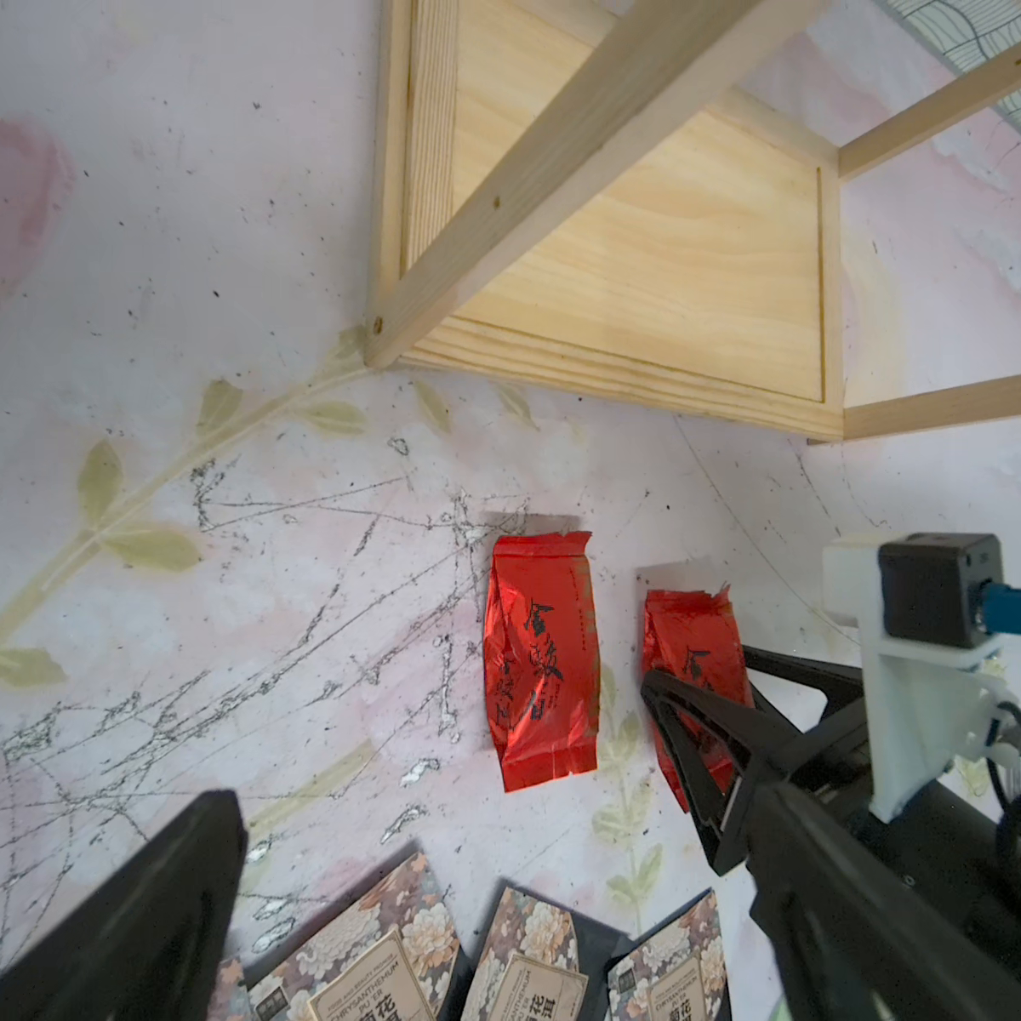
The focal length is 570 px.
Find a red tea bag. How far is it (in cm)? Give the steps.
Pixel: (538, 611)
Edges: (484, 665), (598, 659)
Size in pixels = √((598 − 484)² + (665 − 659)²) = 114 px
Physical size ≈ 5.3 cm
Depth = focal length × physical size / size in pixels = 570 × 5.3 / 114 = 26.5 cm
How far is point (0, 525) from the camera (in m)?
0.181
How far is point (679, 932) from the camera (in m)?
0.303
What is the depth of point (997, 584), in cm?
18.0
